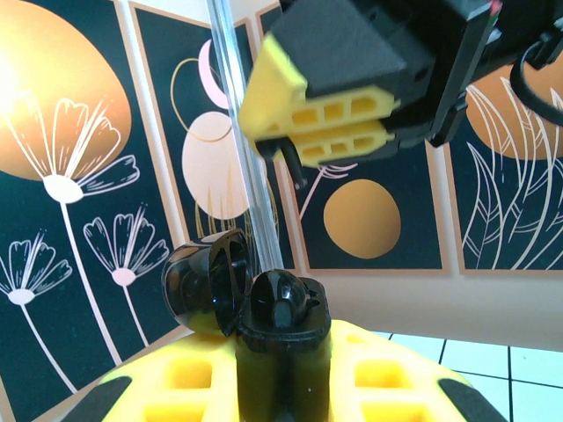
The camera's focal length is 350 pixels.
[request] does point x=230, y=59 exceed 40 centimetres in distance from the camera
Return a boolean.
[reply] True
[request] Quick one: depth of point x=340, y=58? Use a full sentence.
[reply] From the lens, point x=340, y=58 is about 12.6 centimetres away.
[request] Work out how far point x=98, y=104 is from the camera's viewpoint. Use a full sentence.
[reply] The z-distance from the camera to point x=98, y=104 is 58.1 centimetres.
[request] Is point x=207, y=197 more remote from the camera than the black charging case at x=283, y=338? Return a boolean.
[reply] True
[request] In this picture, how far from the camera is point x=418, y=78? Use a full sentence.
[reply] Point x=418, y=78 lies at roughly 12.9 centimetres from the camera.
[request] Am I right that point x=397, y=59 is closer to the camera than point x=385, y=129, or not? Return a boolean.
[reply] True
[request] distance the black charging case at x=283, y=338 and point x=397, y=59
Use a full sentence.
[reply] Point x=397, y=59 lies at a distance from the black charging case at x=283, y=338 of about 10.3 centimetres.
